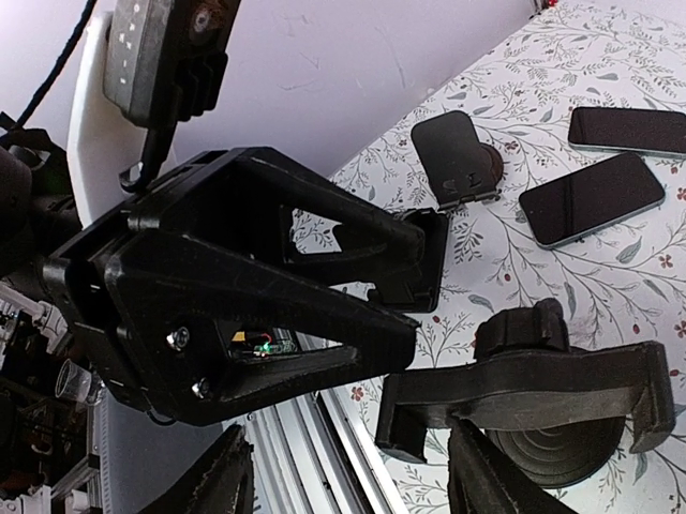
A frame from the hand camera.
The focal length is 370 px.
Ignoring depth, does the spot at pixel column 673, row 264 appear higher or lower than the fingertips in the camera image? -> higher
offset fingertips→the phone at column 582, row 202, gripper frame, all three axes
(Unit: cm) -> right by 22.7 cm, up by 0.6 cm, forward by 22.5 cm
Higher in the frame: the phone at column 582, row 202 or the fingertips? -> the phone at column 582, row 202
